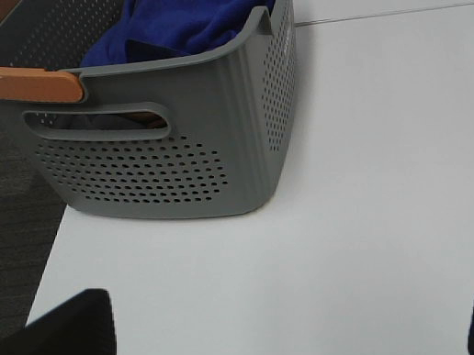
How much should the claw move across and up or down to aim at the orange-brown handle in cm? Answer in a sentence.
To face the orange-brown handle head-on, the hand should translate 17.3cm left and 3.4cm up.
Tell me how much farther the gripper must advance to line up with the orange-brown handle. Use cm. Answer in a sentence.
The along-axis distance from the fingertips to the orange-brown handle works out to 23.0cm.
How far do the fingertips need to slide left or right to match up with the grey perforated basket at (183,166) in cm? Answer in a sentence.
Seen from the wrist camera, the grey perforated basket is offset from the fingertips by 9.1cm left.
